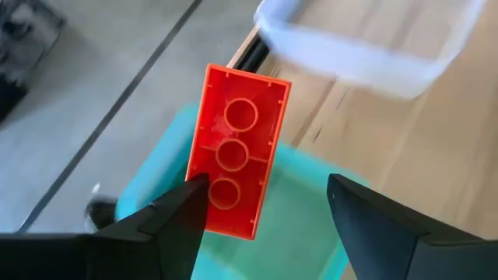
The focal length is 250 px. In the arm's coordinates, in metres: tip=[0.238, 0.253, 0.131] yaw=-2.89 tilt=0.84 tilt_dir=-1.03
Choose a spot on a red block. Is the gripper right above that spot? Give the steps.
Red block: at (236, 152)
Where the gripper would land: (274, 186)
Gap right in the picture: about -0.012 m
Gap up in the picture: about 0.012 m
Picture right, in the arm's axes = (cos(yaw), sin(yaw)) = (cos(-2.89), sin(-2.89)) = (-0.969, -0.249)
Picture up, in the arm's axes = (-sin(yaw), cos(yaw)) = (0.249, -0.969)
Move = gap right * picture right + gap up * picture up = -0.012 * (-0.969, -0.249) + 0.012 * (0.249, -0.969) = (0.015, -0.009) m
New position = tip + move = (0.238, 0.253) + (0.015, -0.009) = (0.253, 0.244) m
Distance to move = sqrt(0.015^2 + (-0.009)^2) = 0.017 m
Lined up (within 0.02 m)? 0.017 < 0.02, so yes
